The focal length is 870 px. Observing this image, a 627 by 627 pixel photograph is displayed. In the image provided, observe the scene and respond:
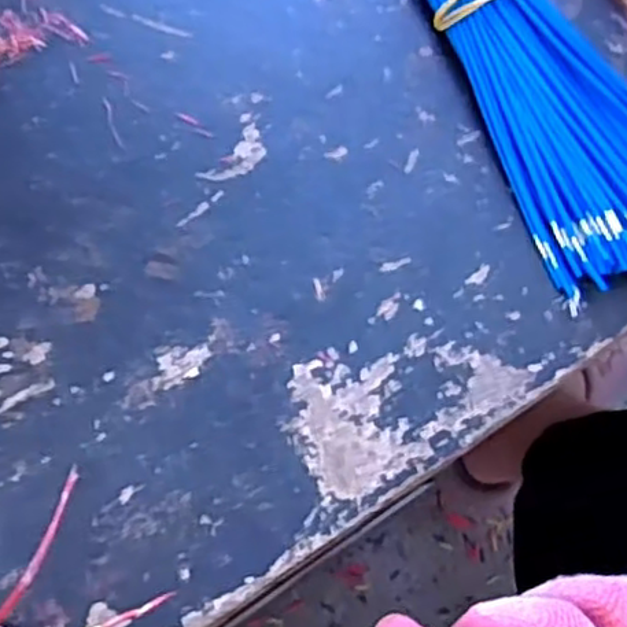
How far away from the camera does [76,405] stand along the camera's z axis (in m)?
0.363

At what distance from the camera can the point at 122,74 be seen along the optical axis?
411 mm

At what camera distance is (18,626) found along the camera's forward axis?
0.331 metres

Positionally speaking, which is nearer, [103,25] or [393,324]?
[393,324]

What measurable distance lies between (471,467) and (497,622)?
1.568ft

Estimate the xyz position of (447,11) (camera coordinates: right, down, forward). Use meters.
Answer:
(0.062, -0.139, 0.398)

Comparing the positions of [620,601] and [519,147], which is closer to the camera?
[620,601]

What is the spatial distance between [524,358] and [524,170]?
8.4 cm

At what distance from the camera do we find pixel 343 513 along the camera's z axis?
0.343m

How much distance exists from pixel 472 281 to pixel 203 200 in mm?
125

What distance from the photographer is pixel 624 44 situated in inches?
16.09

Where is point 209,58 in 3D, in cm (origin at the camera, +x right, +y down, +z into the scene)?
(-4.9, -12.1, 41.4)

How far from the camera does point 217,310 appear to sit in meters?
0.375

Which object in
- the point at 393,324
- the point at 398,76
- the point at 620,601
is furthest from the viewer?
the point at 398,76

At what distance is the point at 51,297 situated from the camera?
37.9 cm

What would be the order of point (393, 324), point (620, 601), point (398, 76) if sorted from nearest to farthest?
point (620, 601)
point (393, 324)
point (398, 76)

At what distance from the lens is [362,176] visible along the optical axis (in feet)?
1.289

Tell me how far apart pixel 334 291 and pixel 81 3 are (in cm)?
19.2

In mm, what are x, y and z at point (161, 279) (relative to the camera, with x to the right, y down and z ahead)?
(-65, -15, 381)

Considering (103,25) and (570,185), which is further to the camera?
(103,25)

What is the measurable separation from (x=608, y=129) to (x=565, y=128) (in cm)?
2.1

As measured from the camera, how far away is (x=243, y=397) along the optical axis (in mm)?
362

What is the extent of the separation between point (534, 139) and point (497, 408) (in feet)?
0.399
